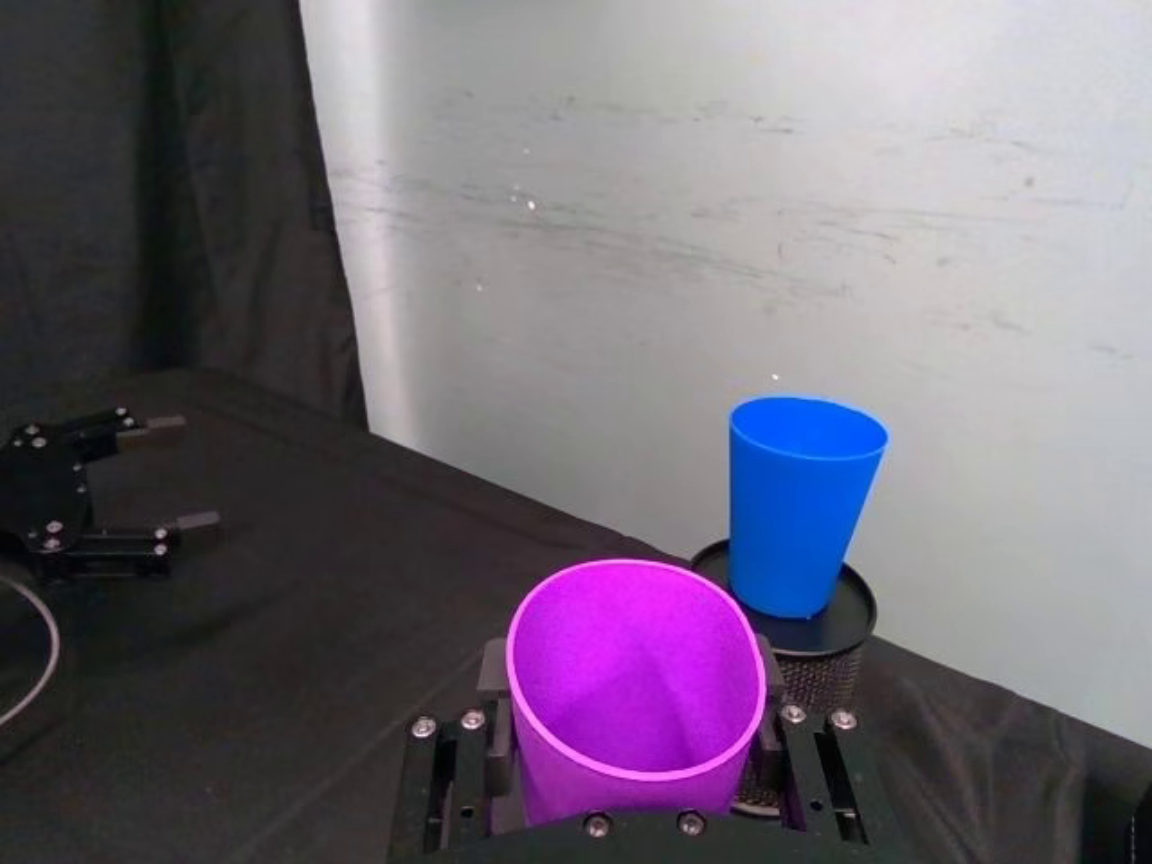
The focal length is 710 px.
What's the minimum gripper opening that fits around the blue cup at column 785, row 508?
A: 0.7 centimetres
B: 5.1 centimetres
C: 1.3 centimetres
D: 2.6 centimetres
=> B
Determine the distance from the purple cup at column 634, row 657 to the blue cup at column 785, row 508.
A: 56.4 centimetres
B: 117.6 centimetres
C: 27.0 centimetres
D: 13.0 centimetres
=> D
Estimate the physical length of the blue cup at column 785, row 508 from the picture.
A: 14.4 centimetres
B: 9.5 centimetres
=> B
I want to know how far the blue cup at column 785, row 508 is from the camera.
A: 27.7 centimetres
B: 13.9 centimetres
C: 55.4 centimetres
=> A
